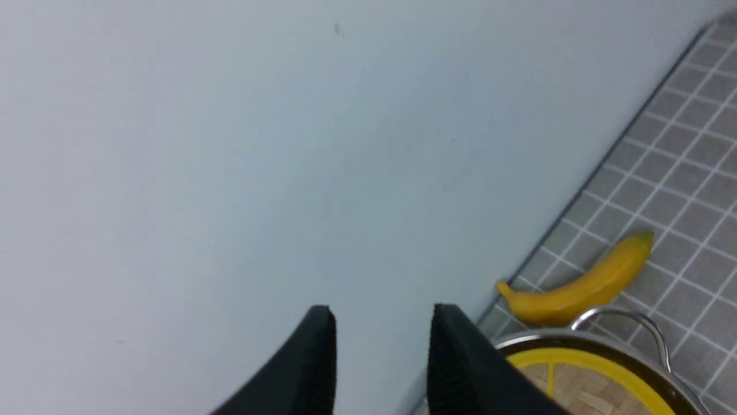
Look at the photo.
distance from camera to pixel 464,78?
About 439 mm
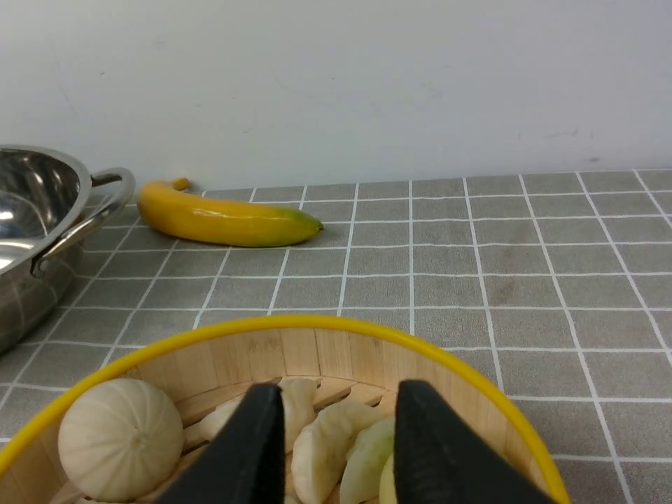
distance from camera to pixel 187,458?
About 297 mm
